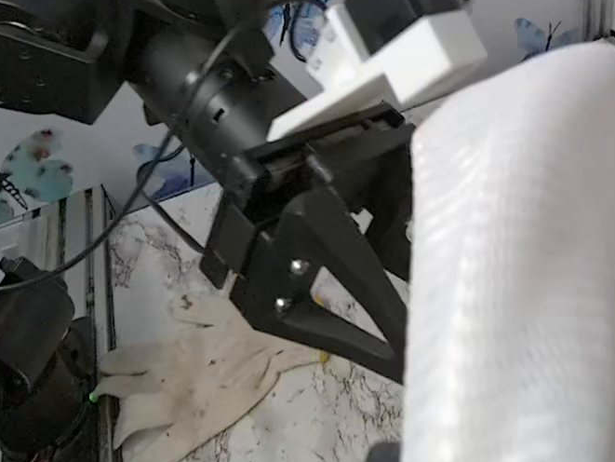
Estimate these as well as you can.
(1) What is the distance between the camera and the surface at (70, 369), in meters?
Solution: Roughly 0.583 meters.
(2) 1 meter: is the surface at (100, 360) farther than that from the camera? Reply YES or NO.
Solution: NO
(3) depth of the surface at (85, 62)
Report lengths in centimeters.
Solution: 27.0 centimeters from the camera.
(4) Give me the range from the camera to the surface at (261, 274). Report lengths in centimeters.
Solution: I'd say 25.1 centimeters.
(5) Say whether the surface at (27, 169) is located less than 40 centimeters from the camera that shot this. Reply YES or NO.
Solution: NO
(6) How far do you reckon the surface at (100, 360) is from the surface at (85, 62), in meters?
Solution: Around 0.411 meters, point to point.
